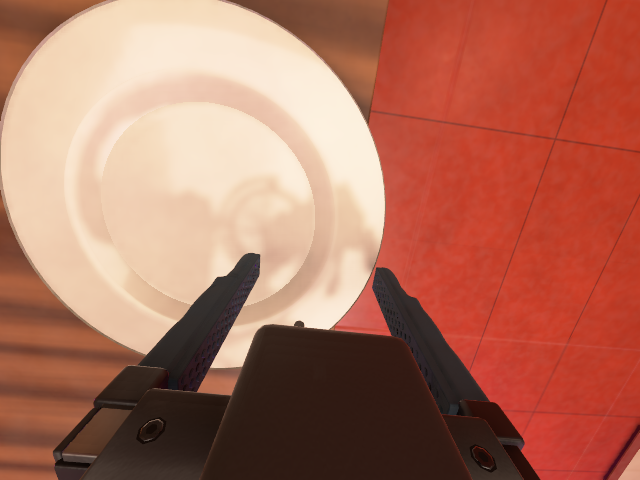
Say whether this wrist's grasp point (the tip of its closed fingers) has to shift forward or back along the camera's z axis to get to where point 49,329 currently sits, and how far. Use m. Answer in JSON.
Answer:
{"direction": "forward", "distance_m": 0.039}

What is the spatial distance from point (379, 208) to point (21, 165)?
9.41 inches

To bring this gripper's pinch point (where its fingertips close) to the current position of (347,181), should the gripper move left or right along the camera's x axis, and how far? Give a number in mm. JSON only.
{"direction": "right", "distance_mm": 21}

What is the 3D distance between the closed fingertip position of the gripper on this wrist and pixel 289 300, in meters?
0.05

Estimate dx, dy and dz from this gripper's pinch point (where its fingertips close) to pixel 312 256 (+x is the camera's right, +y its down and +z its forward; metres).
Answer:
(-0.004, -0.009, 0.023)

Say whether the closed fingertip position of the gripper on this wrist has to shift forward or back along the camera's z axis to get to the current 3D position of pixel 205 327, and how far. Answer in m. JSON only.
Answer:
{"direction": "back", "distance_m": 0.077}

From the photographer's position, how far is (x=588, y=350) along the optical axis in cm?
122.6

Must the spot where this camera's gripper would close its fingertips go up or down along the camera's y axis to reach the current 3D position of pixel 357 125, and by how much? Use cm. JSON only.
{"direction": "up", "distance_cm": 9.7}

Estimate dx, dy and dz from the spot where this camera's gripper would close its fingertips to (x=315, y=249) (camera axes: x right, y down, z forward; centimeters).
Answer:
(-0.2, -1.4, 2.1)

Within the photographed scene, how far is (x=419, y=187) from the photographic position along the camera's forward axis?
0.95 meters

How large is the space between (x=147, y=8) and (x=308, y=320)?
8.88 inches

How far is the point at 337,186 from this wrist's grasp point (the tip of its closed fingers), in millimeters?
62

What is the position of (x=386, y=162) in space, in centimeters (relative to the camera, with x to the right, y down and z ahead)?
(25.7, -29.9, 91.3)

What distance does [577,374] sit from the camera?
4.163 feet

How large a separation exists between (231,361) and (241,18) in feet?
0.80

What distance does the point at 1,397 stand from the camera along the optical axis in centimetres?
22.4

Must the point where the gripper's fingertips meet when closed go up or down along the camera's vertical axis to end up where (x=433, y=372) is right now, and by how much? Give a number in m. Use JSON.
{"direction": "down", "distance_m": 0.024}

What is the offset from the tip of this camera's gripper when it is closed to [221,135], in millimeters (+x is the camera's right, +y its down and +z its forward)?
(-67, -95, -2)

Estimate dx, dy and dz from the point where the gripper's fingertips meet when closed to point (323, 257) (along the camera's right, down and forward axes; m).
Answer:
(0.004, -0.008, 0.018)

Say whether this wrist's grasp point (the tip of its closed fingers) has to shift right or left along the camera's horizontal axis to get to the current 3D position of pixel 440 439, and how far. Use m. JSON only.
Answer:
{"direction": "right", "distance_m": 0.017}
